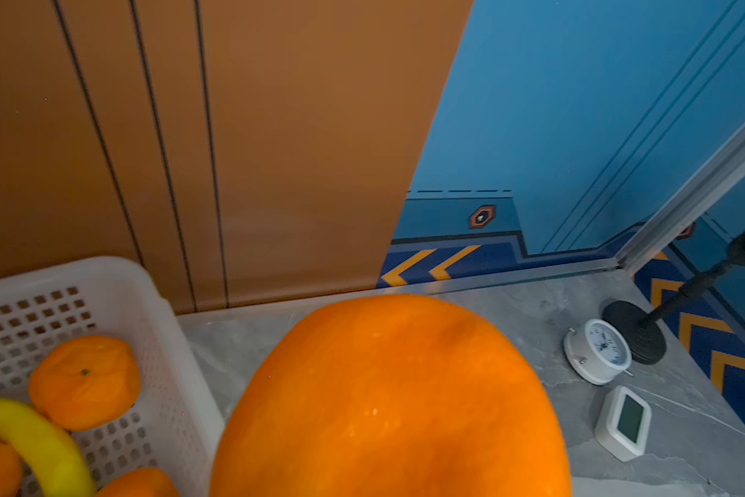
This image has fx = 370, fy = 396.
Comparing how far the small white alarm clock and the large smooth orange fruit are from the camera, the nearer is the large smooth orange fruit.
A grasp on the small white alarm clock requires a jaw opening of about 9 cm.
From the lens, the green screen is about 49 cm away.
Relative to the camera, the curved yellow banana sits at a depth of 29 cm.
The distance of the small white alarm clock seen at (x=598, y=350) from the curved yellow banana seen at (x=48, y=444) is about 61 cm.
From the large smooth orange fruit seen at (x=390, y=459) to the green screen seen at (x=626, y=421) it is 54 cm.
